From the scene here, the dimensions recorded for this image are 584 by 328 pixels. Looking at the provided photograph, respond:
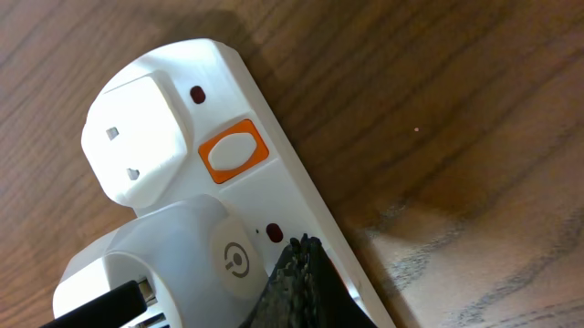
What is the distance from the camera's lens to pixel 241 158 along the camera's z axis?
103mm

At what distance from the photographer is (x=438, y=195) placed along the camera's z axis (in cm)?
10.3

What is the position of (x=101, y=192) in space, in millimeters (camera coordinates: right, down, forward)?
(-103, 17, 162)

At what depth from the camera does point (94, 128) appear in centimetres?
11.7

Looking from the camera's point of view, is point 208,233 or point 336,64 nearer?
point 208,233

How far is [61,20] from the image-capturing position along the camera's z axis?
0.16 m

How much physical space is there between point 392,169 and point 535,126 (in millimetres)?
44

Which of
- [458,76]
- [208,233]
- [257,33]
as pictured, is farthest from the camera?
[257,33]

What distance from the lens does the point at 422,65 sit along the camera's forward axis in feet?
0.33

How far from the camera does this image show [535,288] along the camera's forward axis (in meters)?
0.10

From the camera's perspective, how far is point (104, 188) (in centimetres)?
11.7

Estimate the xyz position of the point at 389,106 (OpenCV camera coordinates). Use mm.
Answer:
(35, -20, 105)

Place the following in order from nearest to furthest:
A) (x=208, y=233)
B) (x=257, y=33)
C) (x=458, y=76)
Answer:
(x=208, y=233) → (x=458, y=76) → (x=257, y=33)

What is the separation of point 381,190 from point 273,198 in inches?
1.59

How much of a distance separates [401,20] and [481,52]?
28 millimetres

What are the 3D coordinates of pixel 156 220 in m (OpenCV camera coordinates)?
(-0.035, 0.015, 0.078)

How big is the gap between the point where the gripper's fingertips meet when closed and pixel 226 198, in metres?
0.03

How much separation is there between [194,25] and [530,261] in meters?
0.15

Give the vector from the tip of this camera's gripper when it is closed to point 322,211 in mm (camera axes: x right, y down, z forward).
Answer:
(12, -17, 14)

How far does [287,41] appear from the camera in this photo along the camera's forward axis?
4.54 inches

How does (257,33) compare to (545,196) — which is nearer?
(545,196)

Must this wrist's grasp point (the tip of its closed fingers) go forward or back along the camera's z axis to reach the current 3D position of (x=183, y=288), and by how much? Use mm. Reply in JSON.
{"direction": "back", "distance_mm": 25}

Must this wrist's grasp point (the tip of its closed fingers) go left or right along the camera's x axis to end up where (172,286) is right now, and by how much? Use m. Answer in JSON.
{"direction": "left", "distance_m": 0.028}

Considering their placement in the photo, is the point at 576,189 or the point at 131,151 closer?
the point at 576,189

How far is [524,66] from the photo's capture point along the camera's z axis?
9.0cm

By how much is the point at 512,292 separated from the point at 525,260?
0.01 meters

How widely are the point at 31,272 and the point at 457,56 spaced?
10.51 inches
